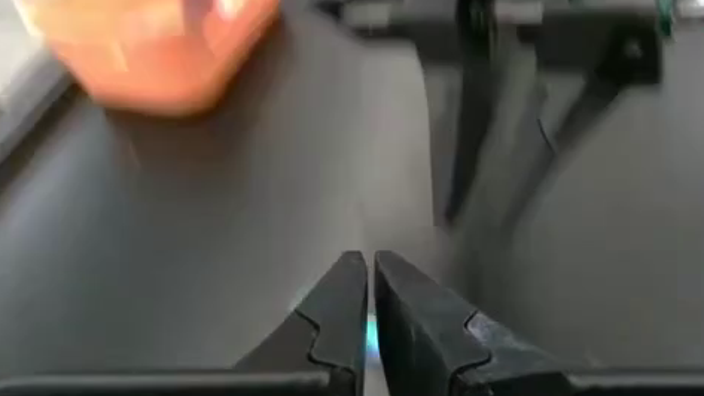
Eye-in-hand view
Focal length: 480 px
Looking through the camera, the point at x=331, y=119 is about 34.8cm away.
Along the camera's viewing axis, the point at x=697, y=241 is 26.4cm out.
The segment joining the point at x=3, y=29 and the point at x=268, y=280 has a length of 253.0cm.
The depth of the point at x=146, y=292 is 27.0cm.
